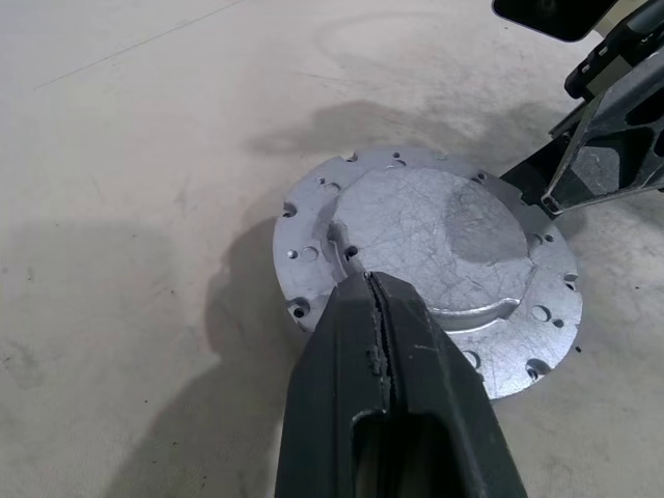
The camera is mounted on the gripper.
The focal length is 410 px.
**Distance of the silver lid @ (436, 233) from the lens?**
12.3 cm.

**how about point (208, 31), is it farther than 14 cm from the camera
True or false?**
True.

**Which one is more in the foreground, point (216, 144) or point (205, 29)?**
Point (216, 144).

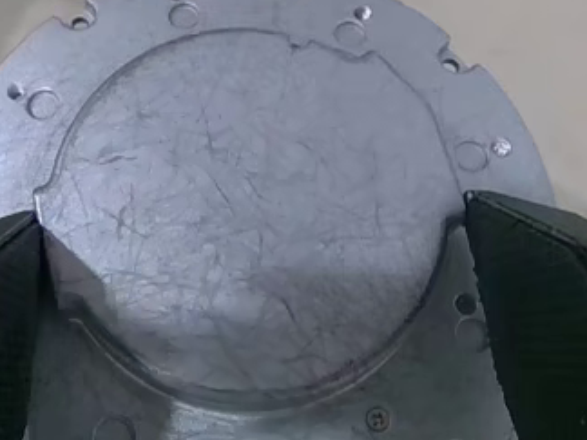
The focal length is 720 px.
**Distance of point (365, 337) from the lens?**
9.5 cm.

**how about the round silver lid @ (238, 107), is it farther than 20 cm from the camera
True or false?**
False.

**Which one is more in the foreground, point (334, 381) or point (428, 26)?**
Point (334, 381).

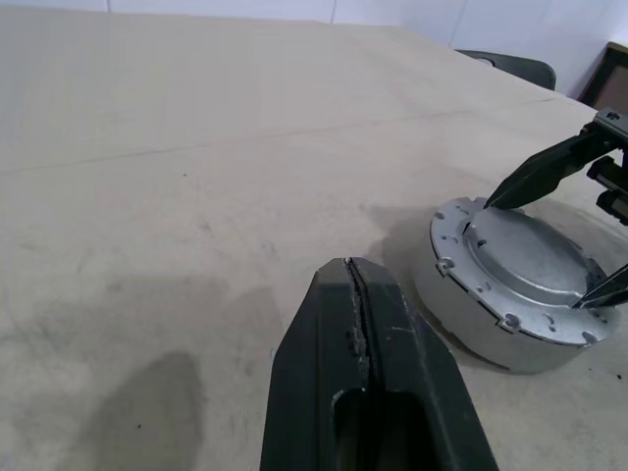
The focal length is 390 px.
**Distance of the motor housing @ (461, 329) from the lens?**
17.1 cm.

**how about point (511, 250), is it farther than 45 cm from the camera
True or false?**
False.

**Which one is more in the foreground, point (412, 216) or point (75, 316)?**
Point (75, 316).

